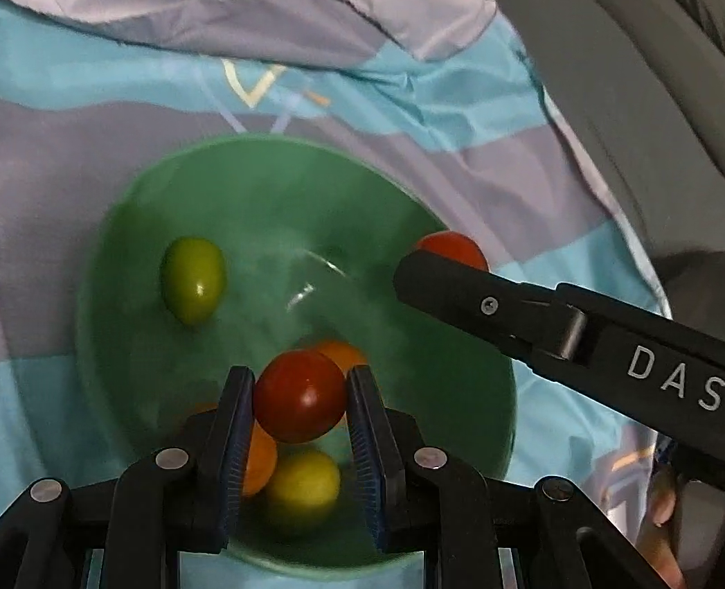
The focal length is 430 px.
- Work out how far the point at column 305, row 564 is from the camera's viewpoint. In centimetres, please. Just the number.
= 11.6
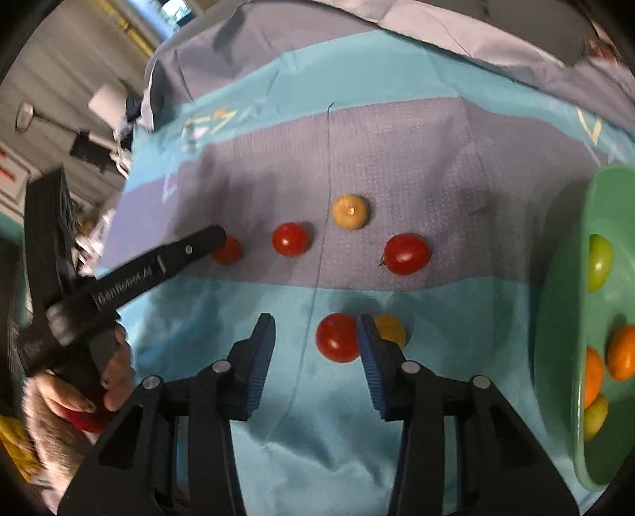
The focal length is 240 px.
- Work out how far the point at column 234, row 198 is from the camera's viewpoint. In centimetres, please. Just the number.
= 24.3
